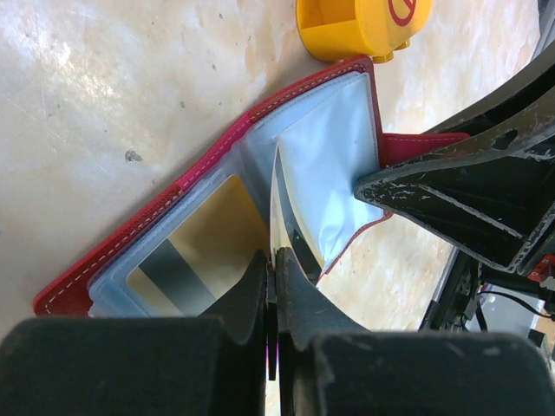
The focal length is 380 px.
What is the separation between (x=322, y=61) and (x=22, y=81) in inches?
4.92

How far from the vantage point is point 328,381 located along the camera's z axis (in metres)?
0.03

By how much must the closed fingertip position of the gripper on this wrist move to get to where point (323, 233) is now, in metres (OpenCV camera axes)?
(0.025, -0.006, 0.045)

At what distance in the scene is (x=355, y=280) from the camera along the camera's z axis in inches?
9.53

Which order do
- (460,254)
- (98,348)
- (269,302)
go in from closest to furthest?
(98,348) < (269,302) < (460,254)

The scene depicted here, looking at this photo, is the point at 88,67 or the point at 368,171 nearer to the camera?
the point at 88,67

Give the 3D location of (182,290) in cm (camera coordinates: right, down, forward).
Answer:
(-3.5, 3.1, 13.9)

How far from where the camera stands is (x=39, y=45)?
0.327 feet

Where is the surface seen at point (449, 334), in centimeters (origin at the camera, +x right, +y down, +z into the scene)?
(1.5, 1.1, 3.3)

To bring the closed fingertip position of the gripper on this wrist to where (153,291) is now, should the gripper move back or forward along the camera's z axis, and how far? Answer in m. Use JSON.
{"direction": "back", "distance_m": 0.019}

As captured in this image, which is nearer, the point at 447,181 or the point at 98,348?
the point at 98,348

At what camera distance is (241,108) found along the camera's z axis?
0.496 feet

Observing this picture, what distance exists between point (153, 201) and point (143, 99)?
0.03 meters

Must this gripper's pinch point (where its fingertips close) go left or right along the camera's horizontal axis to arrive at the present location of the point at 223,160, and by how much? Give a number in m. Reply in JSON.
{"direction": "left", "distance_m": 0.020}

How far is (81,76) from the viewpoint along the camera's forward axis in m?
0.11

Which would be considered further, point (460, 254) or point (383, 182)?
point (460, 254)

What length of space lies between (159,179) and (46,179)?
0.117 ft

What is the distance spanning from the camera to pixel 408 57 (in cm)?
23.3

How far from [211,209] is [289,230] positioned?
42mm

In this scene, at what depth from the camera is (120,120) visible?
4.67 inches

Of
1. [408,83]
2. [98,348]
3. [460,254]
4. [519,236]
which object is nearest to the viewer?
[98,348]

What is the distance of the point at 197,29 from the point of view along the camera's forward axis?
0.13 meters

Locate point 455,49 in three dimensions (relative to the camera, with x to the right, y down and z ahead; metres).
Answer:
(0.133, -0.118, 0.277)

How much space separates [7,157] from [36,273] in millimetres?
35

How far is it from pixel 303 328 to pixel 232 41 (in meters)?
0.11

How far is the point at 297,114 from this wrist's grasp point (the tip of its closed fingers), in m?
0.06

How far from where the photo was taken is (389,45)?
159mm
